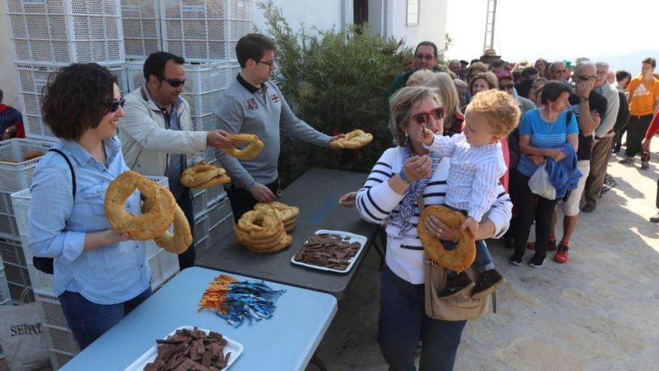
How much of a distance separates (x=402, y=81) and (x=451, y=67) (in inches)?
161

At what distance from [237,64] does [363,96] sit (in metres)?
1.47

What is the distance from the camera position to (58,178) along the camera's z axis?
171 centimetres

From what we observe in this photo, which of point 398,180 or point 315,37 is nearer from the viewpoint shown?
point 398,180

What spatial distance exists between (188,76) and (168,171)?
1.27m

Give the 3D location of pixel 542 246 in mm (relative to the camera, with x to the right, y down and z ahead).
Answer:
(2172, 618, 4570)

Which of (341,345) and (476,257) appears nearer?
(476,257)

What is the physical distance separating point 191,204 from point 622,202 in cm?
609

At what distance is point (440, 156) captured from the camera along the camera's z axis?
209cm

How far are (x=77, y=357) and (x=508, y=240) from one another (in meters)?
4.57

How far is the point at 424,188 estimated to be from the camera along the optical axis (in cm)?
207

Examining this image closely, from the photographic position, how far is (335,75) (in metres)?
5.16

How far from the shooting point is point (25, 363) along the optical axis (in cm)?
296

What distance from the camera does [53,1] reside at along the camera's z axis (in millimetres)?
3373

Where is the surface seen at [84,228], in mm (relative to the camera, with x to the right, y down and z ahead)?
(-994, 177, 1823)

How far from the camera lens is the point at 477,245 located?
7.44 feet

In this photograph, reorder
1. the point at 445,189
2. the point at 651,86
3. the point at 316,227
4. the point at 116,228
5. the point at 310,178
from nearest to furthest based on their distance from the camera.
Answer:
the point at 116,228 → the point at 445,189 → the point at 316,227 → the point at 310,178 → the point at 651,86

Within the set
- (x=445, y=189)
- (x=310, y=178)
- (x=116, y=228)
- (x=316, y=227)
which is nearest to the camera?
(x=116, y=228)

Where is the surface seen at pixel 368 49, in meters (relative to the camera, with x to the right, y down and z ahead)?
(0.47, -1.61, 5.32)

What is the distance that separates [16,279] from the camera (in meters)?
3.59

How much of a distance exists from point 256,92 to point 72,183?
1776 mm

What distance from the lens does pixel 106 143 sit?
1.98m

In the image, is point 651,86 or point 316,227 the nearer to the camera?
point 316,227
